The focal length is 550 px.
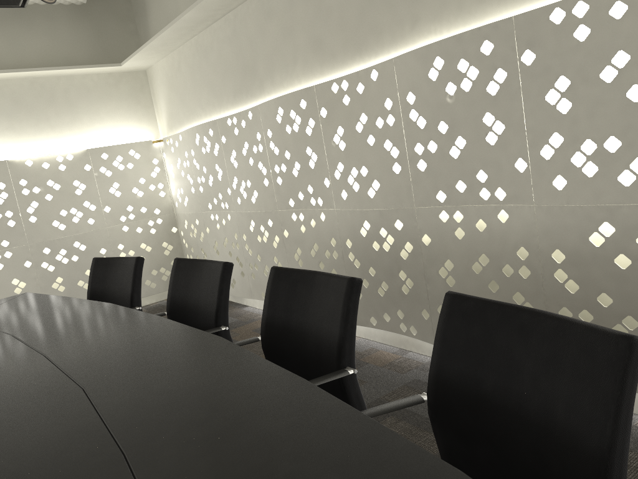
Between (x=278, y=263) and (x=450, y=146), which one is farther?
(x=278, y=263)

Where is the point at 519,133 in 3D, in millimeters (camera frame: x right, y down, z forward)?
(709, -376, 1955)

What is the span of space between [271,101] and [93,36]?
2.32 meters

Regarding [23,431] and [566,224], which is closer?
[23,431]

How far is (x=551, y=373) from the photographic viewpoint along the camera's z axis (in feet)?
2.90

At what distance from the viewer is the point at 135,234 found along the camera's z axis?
472 centimetres

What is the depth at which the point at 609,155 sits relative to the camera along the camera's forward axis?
171cm

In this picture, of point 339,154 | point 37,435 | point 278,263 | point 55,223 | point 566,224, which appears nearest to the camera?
point 37,435

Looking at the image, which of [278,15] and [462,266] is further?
[278,15]

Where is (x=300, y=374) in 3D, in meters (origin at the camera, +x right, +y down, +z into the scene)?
(-0.05, 0.39, 1.59)

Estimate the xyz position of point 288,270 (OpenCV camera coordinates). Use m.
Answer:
(-0.09, 0.09, 1.65)

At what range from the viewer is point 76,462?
35.4 inches

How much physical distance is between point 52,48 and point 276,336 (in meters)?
3.88

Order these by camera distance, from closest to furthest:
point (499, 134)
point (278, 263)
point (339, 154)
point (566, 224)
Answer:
1. point (566, 224)
2. point (499, 134)
3. point (339, 154)
4. point (278, 263)

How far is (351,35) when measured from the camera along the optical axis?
2.63 metres

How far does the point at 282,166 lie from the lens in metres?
3.41

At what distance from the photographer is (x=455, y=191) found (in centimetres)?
228

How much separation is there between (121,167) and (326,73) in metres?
2.59

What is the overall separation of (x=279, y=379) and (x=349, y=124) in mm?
1834

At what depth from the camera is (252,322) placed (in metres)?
3.83

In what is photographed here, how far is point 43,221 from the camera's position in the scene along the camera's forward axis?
4.29 metres

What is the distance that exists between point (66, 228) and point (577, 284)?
381 centimetres

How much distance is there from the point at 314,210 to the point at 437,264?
0.95 metres
